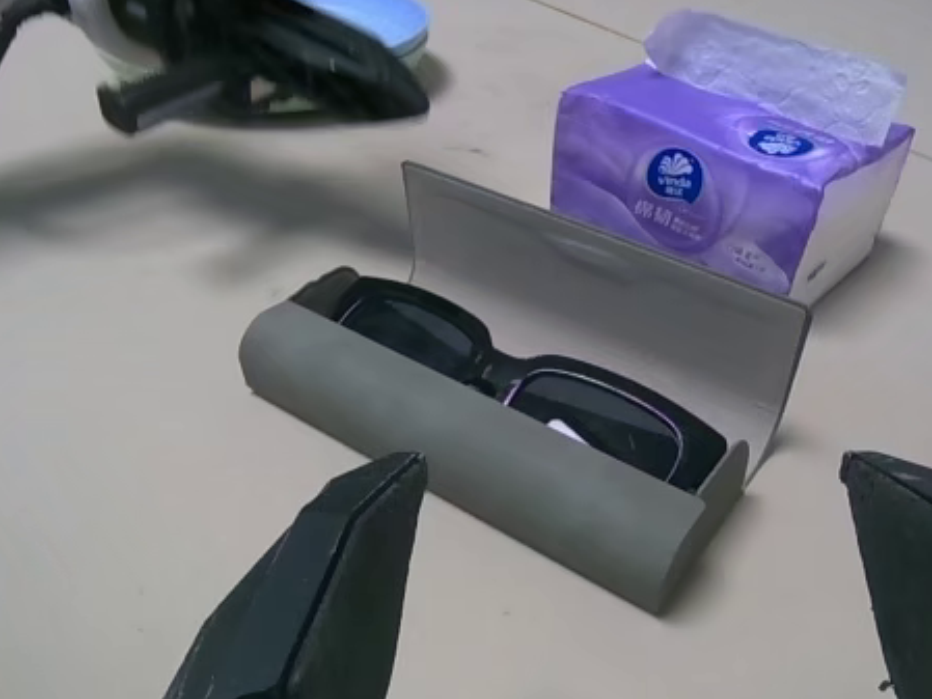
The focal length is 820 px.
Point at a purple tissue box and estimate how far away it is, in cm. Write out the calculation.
Pixel: (671, 164)
Endpoints: (555, 144), (880, 220)
Apparent span = √((880 - 555)² + (220 - 144)²) = 334 px
Actual span ≈ 13.9 cm
Depth = focal length · actual span / apparent span = 820 · 13.9 / 334 = 34.1 cm
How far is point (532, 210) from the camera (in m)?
0.272
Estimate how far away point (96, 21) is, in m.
0.302
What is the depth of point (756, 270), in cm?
30.9
